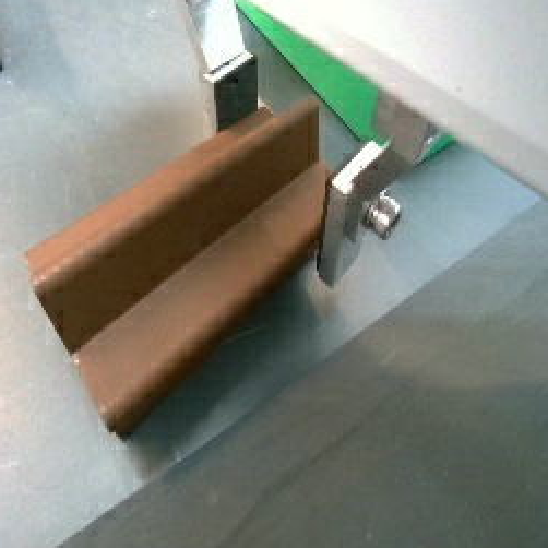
Q: please estimate depth for pixel (147, 267)
(A) 13 cm
(B) 25 cm
A: (A)
Q: Find the depth of pixel (243, 522).
(A) 8 cm
(B) 4 cm
A: (A)
Q: What's the distance to pixel (60, 298) from the camera position?
(A) 11 cm
(B) 106 cm
(C) 23 cm
(D) 50 cm
A: (A)
